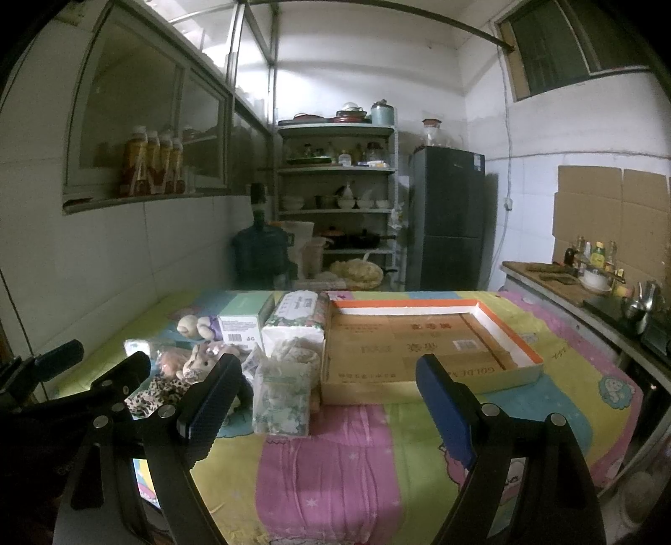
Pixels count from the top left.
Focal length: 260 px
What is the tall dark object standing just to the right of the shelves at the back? It is a dark grey refrigerator.
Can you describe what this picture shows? Robot grippers reach over a table with a colourful cloth, holding soft toys, packs and a cardboard tray, in a white-walled kitchen with shelves at the back.
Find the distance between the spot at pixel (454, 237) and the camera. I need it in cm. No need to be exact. 192 centimeters
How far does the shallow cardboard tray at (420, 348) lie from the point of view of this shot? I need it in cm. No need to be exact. 36 centimeters
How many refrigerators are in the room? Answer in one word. One
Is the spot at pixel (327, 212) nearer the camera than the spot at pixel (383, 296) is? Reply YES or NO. NO
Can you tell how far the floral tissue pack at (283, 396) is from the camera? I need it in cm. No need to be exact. 22 centimeters
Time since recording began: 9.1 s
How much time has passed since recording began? 9.1 seconds have passed since recording began.
